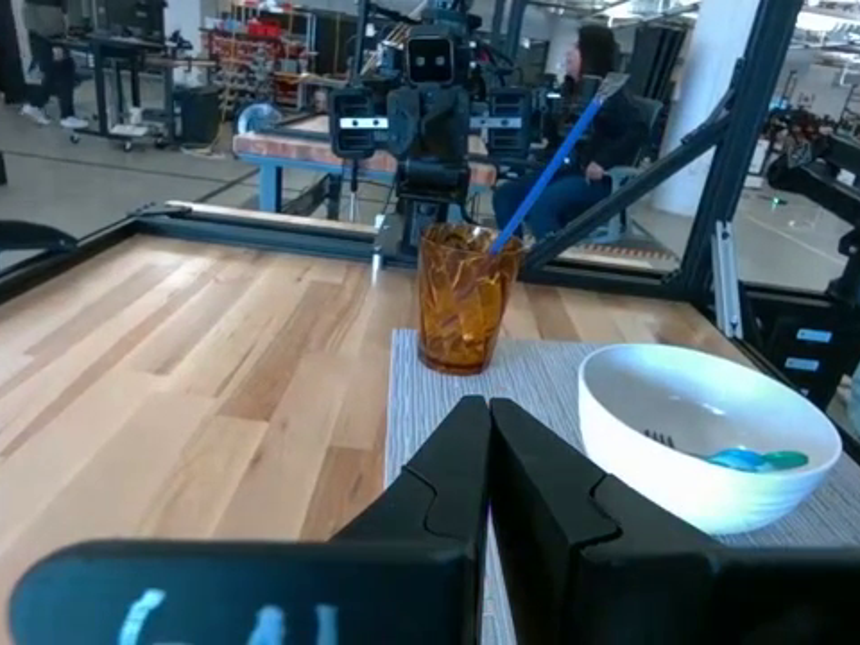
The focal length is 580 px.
How long is the cup located at (464, 275) from one end to the other?
The length of the cup located at (464, 275) is about 13.4 centimeters.

What's the camera depth reading for the white bowl?
The estimated depth of the white bowl from the camera is 43.0 centimeters.

check: width of the cup located at (464, 275) < 5.5 centimeters? Answer yes or no.
no

Depth estimate for the cup located at (464, 275), please.
The cup located at (464, 275) sits 48.6 centimeters from the camera.

